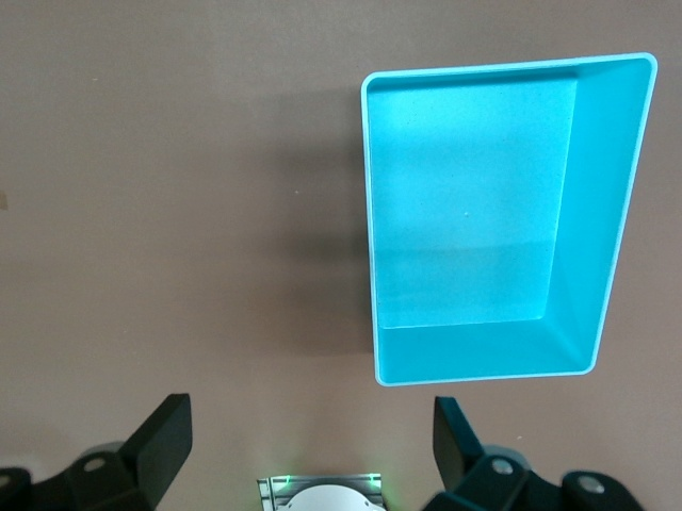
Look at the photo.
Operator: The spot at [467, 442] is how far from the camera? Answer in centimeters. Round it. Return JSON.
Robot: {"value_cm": 12}
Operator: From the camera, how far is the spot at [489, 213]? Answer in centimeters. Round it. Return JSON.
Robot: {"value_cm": 48}
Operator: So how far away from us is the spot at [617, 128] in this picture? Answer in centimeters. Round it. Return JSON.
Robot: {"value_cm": 37}
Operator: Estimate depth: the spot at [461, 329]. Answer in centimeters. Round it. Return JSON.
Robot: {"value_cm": 53}
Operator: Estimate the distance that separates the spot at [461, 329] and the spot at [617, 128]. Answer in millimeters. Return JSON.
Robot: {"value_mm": 282}
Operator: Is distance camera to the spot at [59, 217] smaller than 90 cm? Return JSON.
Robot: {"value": true}
